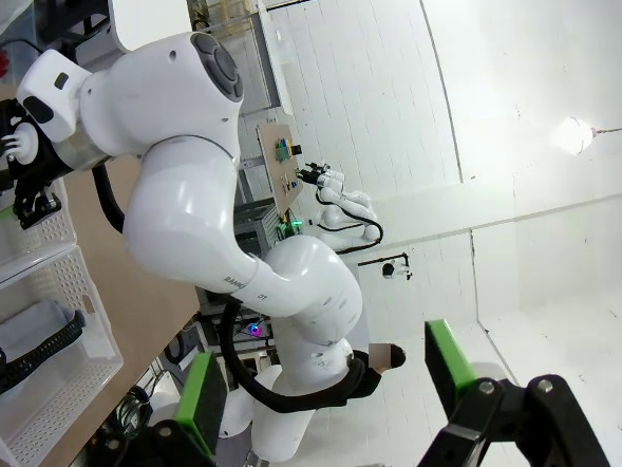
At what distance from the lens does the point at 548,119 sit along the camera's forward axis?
3771mm

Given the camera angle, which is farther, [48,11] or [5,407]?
[48,11]

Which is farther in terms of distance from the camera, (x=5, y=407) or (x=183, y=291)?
(x=183, y=291)

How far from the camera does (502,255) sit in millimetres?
4257

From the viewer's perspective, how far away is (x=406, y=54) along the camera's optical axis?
382.1 centimetres

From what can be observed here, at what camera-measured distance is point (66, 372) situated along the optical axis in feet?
1.639

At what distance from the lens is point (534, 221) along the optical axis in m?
4.098

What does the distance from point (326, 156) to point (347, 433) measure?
2892 mm

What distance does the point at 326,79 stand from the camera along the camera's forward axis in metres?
3.996

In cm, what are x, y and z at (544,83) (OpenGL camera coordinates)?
(272.6, 174.9, -366.6)

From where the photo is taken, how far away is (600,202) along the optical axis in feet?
12.818

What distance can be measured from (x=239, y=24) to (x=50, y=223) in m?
4.142

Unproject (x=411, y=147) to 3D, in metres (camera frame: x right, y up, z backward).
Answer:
(1.111, 0.954, -4.086)

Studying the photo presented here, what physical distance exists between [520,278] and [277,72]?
3.698 m

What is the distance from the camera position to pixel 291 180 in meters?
2.514

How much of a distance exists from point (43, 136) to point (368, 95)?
13.322 ft

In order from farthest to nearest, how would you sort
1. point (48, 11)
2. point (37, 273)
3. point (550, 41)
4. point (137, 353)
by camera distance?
point (550, 41), point (48, 11), point (137, 353), point (37, 273)

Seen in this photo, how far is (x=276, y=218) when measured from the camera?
8.790ft

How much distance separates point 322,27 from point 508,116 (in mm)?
2324

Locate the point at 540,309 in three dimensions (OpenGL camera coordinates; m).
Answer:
(2.967, -0.977, -4.295)

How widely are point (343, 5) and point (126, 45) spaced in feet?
12.043

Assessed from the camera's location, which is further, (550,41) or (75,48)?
(550,41)

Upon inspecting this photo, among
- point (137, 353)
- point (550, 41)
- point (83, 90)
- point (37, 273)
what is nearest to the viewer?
point (83, 90)
